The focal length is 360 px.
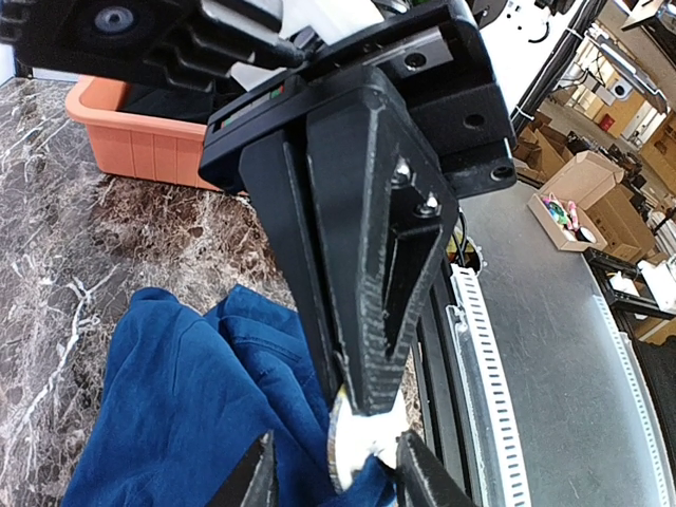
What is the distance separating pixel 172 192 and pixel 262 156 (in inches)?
13.65

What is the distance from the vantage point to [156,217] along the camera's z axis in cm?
36.8

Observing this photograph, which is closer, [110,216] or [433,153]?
[433,153]

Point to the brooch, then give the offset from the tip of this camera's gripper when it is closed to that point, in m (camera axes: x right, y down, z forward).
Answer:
(363, 442), offset (0.007, -0.006, -0.007)

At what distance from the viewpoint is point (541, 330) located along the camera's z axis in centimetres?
45.5

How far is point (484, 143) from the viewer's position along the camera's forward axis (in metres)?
0.11

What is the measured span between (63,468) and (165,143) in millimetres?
312

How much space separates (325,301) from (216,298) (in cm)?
26.8

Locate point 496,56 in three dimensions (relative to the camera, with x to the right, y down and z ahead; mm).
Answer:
(211, -249, 376)

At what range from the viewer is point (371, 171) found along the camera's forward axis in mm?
81

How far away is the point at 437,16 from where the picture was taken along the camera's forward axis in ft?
0.26

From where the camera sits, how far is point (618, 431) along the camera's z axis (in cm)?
37.7

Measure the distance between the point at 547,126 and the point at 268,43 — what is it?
12.004ft

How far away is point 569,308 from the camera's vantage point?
51.6 centimetres

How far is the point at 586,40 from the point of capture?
18.74 inches

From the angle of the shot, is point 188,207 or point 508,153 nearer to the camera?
point 508,153

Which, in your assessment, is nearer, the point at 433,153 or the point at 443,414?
the point at 433,153

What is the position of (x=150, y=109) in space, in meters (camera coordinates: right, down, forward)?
(-0.221, -0.180, 0.387)
